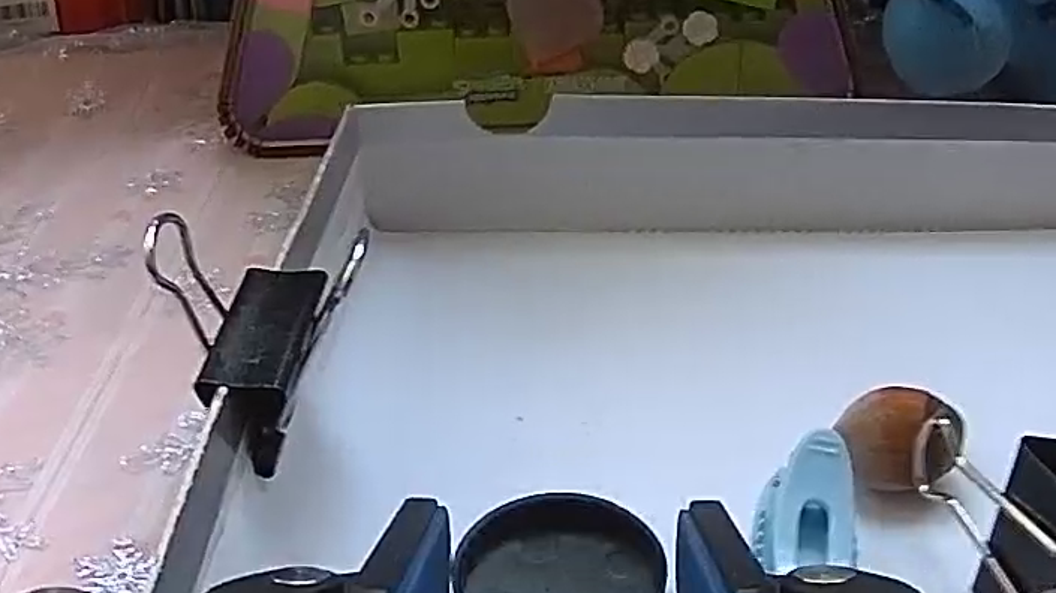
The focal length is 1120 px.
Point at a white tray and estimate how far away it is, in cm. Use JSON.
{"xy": [881, 183], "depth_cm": 26.4}
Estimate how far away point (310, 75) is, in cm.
30.6
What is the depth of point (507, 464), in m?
0.199
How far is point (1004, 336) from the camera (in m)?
0.232
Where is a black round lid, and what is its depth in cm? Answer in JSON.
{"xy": [557, 584], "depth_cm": 17.0}
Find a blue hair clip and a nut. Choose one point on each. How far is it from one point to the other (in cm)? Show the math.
Blue hair clip: pixel (815, 505), depth: about 17.3 cm
Nut: pixel (893, 433), depth: about 18.4 cm
Gap across the image: about 1.9 cm
Depth gap = 18.4 - 17.3 = 1.1 cm
Total distance = sqrt(gap across the image^2 + depth gap^2) = sqrt(1.9^2 + 1.1^2) = 2.2 cm
